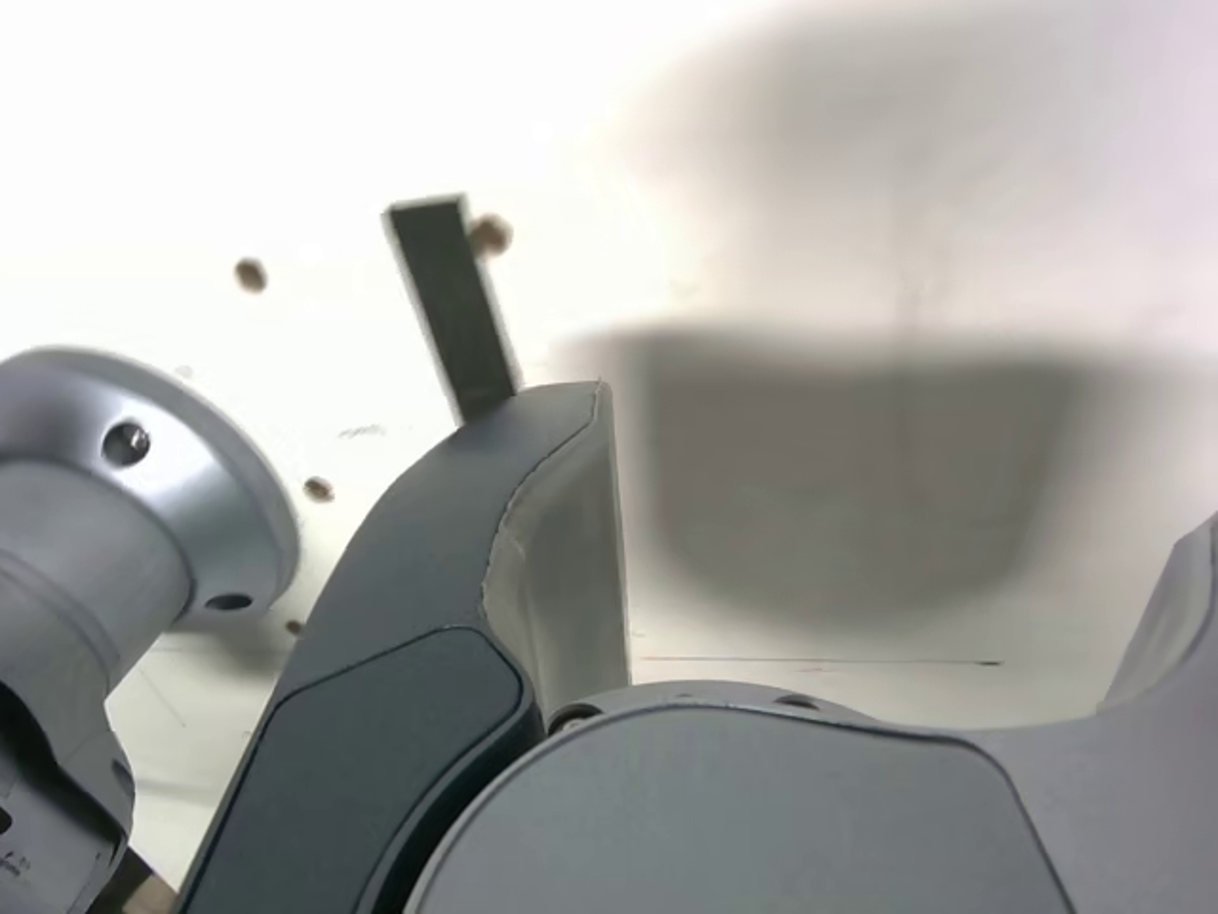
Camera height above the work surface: 15.7 centimetres
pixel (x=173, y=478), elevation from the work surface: 1.7 centimetres
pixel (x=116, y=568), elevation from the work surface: 4.0 centimetres
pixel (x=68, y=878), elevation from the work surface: 9.1 centimetres
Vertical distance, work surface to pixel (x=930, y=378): 0.0 centimetres
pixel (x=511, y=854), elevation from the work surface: 13.2 centimetres
